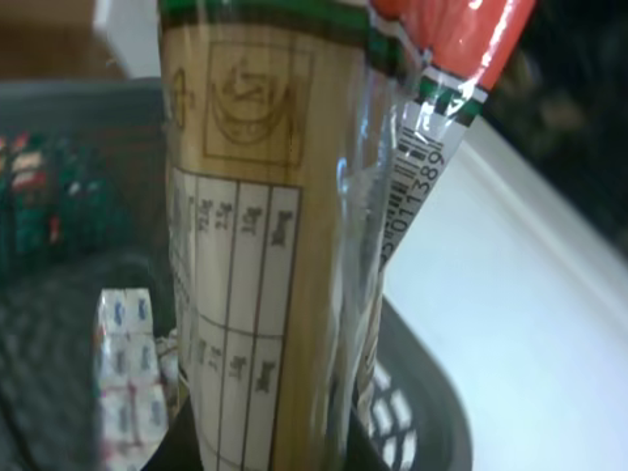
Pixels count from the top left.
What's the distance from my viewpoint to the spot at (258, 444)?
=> It's about 0.057 m away.
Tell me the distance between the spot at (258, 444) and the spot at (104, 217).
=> About 0.556 m apart.
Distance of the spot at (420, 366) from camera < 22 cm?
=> nope
